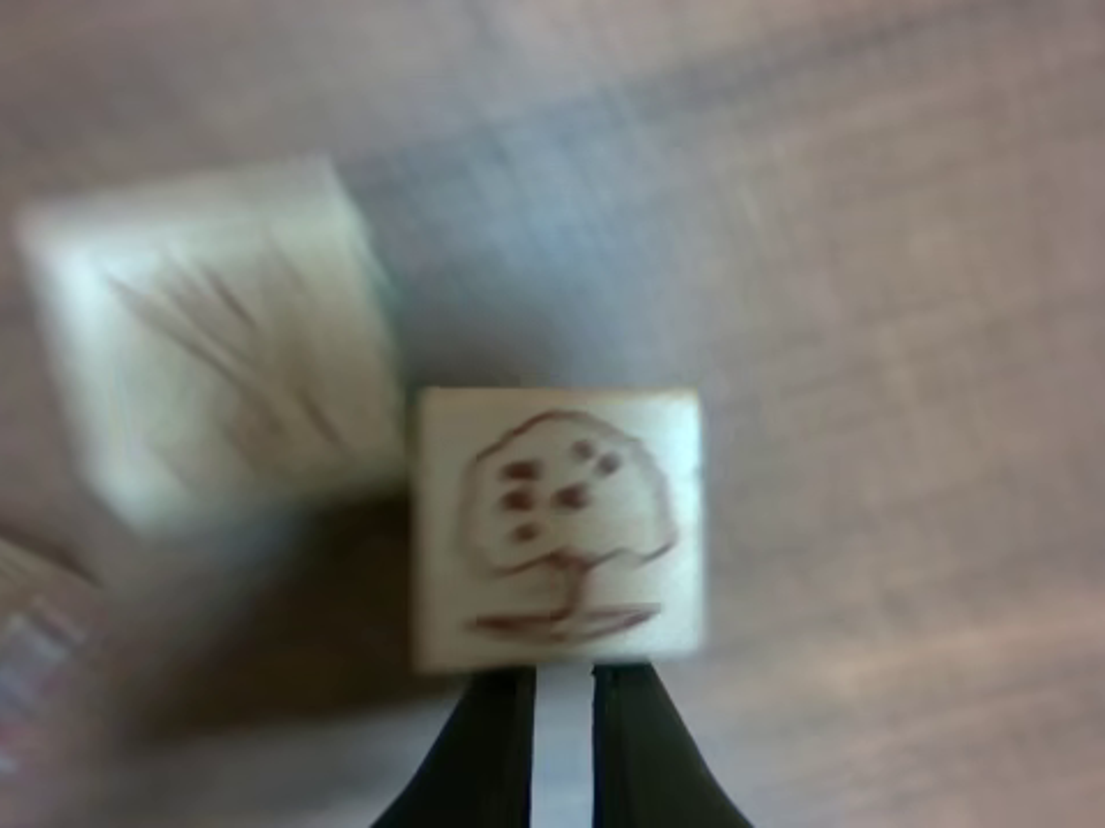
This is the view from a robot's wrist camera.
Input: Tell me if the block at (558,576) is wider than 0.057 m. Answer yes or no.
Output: No
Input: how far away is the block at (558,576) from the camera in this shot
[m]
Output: 0.080 m
